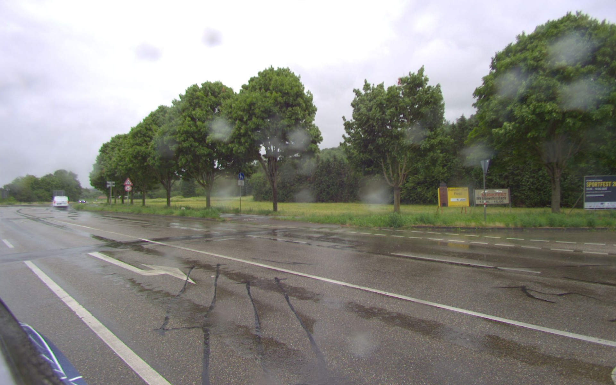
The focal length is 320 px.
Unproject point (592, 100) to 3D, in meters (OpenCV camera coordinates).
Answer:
(14.05, -4.28, 15.57)

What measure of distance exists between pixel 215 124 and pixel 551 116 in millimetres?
20821

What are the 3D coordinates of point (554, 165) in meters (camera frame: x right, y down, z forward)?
(15.40, -1.58, 19.59)

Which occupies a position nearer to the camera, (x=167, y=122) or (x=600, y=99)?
(x=600, y=99)

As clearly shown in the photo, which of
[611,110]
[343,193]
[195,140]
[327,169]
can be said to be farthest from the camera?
[327,169]

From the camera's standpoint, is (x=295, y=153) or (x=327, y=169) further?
(x=327, y=169)

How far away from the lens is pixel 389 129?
21248 mm

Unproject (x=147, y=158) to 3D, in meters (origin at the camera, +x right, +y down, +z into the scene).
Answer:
(-17.44, -3.58, 35.86)

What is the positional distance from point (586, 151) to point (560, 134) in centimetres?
367

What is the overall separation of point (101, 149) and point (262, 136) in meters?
50.8

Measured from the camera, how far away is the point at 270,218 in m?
20.4

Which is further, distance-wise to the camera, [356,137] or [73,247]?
[356,137]

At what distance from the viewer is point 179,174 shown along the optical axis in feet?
118

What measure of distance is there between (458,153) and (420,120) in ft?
91.1

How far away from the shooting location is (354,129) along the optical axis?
851 inches

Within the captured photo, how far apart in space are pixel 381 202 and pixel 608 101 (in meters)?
34.6

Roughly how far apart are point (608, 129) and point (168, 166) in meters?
38.5

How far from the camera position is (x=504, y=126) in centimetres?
1810

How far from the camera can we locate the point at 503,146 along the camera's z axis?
19.7 meters

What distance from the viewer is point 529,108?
1724 cm

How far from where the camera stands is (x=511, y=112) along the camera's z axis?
63.4 ft

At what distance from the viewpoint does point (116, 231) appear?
45.6 feet

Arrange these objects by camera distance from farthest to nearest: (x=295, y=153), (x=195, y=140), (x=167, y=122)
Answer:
(x=167, y=122)
(x=195, y=140)
(x=295, y=153)
